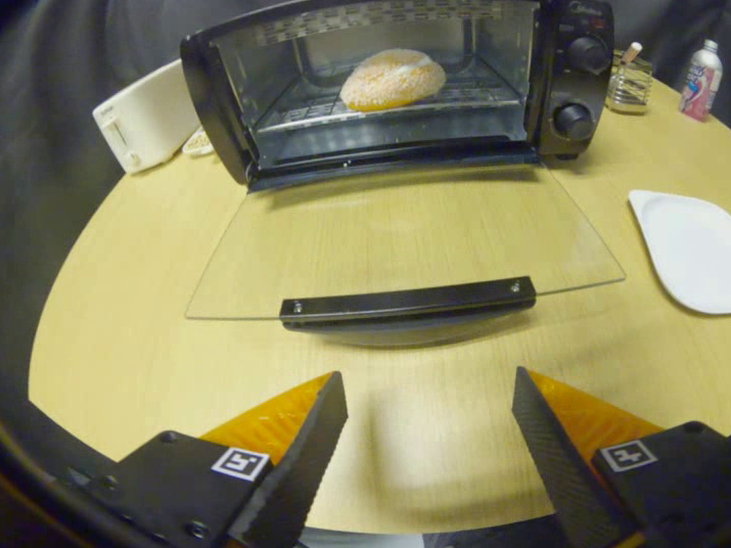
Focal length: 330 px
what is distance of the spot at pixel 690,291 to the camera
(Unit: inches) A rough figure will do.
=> Roughly 6 inches.
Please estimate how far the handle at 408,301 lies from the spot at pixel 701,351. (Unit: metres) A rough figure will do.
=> Around 0.22 metres, point to point.
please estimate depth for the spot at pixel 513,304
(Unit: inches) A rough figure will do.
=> 7 inches.
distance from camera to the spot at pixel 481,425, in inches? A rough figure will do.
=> Somewhere near 6 inches.
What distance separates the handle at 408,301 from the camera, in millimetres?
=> It's 172 millimetres away.
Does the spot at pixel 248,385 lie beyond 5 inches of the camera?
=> Yes.
